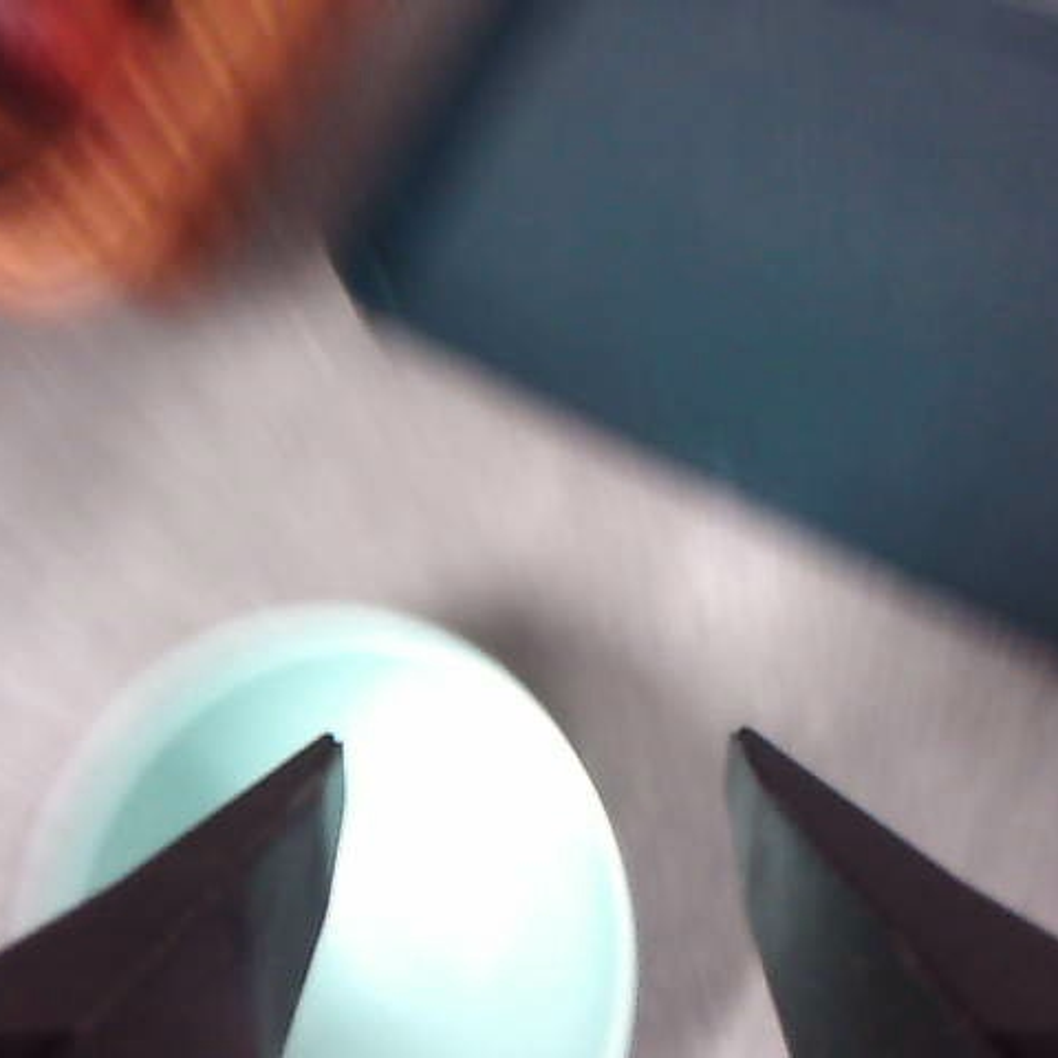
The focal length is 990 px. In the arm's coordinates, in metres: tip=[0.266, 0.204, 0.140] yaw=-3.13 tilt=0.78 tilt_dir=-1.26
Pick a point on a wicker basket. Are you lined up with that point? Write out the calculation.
Wicker basket: pixel (38, 221)
Spot straight below the gripper: (671, 833)
Error right in the image ≈ -0.131 m
Error up in the image ≈ 0.133 m
Image right, in the arm's axes = (cos(yaw), sin(yaw)) = (cos(-3.13), sin(-3.13)) = (-1.000, -0.012)
Image up, in the arm's axes = (-sin(yaw), cos(yaw)) = (0.012, -1.000)
Move = error right × image right + error up × image up = -0.131 × (-1.000, -0.012) + 0.133 × (0.012, -1.000) = (0.133, -0.131) m
New position = tip + move = (0.266, 0.204) + (0.133, -0.131) = (0.399, 0.073) m
Length of the move = √(0.133² + (-0.131)²) = 0.187 m
Lined up (within 0.02 m)? 0.187 ≥ 0.02, so no
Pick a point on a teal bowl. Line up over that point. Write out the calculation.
Teal bowl: pixel (479, 924)
Spot straight below the gripper: (671, 833)
Error right in the image ≈ -0.045 m
Error up in the image ≈ -0.020 m
Image right, in the arm's axes = (cos(yaw), sin(yaw)) = (cos(-3.13), sin(-3.13)) = (-1.000, -0.012)
Image up, in the arm's axes = (-sin(yaw), cos(yaw)) = (0.012, -1.000)
Move = error right × image right + error up × image up = -0.045 × (-1.000, -0.012) + (-0.020) × (0.012, -1.000) = (0.045, 0.021) m
New position = tip + move = (0.266, 0.204) + (0.045, 0.021) = (0.311, 0.225) m
Length of the move = √(0.045² + 0.021²) = 0.050 m
Lined up already (within 0.02 m)? 0.050 ≥ 0.02, so no
